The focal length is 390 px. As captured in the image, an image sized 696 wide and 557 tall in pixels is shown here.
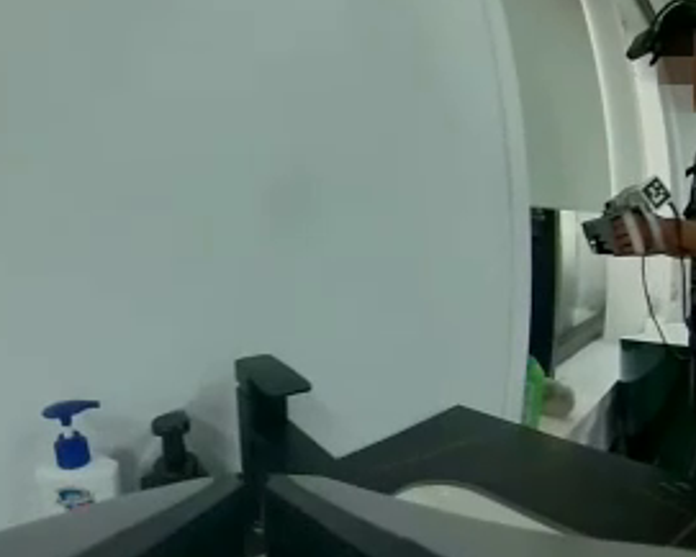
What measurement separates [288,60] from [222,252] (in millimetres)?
244

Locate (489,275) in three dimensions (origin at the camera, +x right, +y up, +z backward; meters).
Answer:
(0.261, 0.006, -0.720)

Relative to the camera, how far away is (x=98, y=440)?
0.293 m

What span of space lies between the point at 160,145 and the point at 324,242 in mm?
218

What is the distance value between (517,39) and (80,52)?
1.429m

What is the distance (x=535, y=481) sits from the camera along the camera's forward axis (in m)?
0.437

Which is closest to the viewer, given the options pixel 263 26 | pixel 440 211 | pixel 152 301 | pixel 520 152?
pixel 152 301

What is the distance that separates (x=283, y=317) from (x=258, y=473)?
17.1 centimetres

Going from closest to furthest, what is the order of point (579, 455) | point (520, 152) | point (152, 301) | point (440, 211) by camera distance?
point (152, 301) → point (579, 455) → point (440, 211) → point (520, 152)

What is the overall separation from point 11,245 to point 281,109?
0.311 meters

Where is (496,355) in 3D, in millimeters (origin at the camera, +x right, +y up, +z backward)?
(295, -148, -758)

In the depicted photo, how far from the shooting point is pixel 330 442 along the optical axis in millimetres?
486

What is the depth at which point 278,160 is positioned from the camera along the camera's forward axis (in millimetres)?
415

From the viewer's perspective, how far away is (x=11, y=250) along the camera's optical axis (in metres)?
0.239

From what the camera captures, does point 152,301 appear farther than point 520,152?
No

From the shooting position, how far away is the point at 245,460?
0.354 m

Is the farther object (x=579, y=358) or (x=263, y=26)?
(x=579, y=358)

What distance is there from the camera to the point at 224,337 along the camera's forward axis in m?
0.380

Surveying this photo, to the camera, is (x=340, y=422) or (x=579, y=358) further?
(x=579, y=358)

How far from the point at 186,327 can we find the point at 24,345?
0.497ft

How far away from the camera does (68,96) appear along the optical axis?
0.261 m

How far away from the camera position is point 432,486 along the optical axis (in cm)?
44.3

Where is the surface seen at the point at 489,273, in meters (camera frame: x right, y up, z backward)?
(0.260, 0.010, -0.720)
